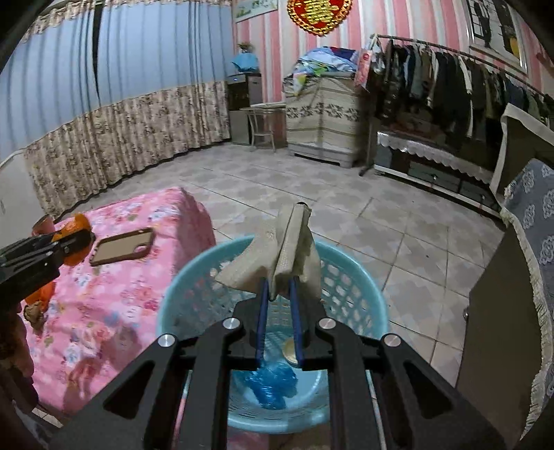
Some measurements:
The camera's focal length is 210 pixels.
**How much is the distance from the point at (x=99, y=203) to the spot near (x=346, y=273)? Answer in a sentence.**
That's roughly 2.379 m.

**In the actual world, the spot near (x=277, y=256) is how far from the point at (x=186, y=113)? Answer in a sentence.**
The distance is about 2.917 m.

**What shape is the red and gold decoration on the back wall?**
The red and gold decoration is round.

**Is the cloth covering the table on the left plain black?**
No

**Tell me the distance between the camera and the spot near (x=346, y=273). Tell me briefly.**
About 0.263 m.

**The spot near (x=277, y=256) further away than the point at (x=135, y=107)? Write 1 for yes and 0 for no.**
0

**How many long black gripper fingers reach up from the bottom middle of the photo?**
Two

